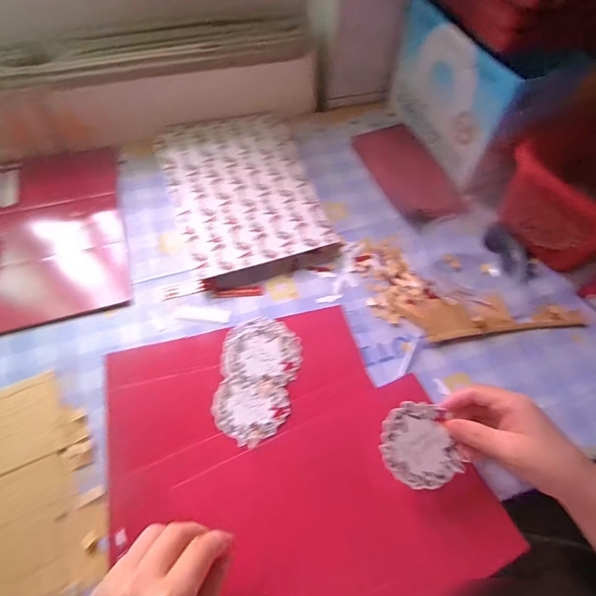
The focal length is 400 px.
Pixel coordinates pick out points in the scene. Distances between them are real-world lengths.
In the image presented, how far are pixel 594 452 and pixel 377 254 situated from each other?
0.30 metres

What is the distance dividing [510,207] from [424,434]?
0.32 meters

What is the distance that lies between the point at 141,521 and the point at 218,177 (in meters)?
0.41

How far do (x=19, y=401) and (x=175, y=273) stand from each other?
0.650ft

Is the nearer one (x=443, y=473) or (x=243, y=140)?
(x=443, y=473)

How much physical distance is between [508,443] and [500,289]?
0.20 meters

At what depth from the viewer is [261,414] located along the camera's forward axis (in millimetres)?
388

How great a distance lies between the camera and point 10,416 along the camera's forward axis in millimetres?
373

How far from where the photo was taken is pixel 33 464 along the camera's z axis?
13.96 inches

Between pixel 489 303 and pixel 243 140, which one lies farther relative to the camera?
pixel 243 140

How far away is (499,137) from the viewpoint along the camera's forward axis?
0.48m

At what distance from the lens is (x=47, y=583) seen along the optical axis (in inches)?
12.51

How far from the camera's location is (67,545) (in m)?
0.33

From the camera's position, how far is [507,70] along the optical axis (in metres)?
0.44

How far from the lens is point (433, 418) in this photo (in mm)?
351

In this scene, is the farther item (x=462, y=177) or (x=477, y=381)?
(x=462, y=177)

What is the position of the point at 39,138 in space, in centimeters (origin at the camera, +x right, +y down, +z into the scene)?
(-35.8, -22.1, 55.1)

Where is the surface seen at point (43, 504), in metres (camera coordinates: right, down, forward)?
(-0.219, 0.178, 0.343)

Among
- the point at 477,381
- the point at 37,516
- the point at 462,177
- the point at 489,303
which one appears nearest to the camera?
the point at 37,516

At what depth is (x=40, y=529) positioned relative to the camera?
0.33 m

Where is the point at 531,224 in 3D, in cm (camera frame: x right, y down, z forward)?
(28.6, -9.0, 48.8)

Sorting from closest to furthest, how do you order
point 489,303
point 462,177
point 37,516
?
point 37,516
point 489,303
point 462,177

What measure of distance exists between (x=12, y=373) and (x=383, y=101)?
2.077 feet
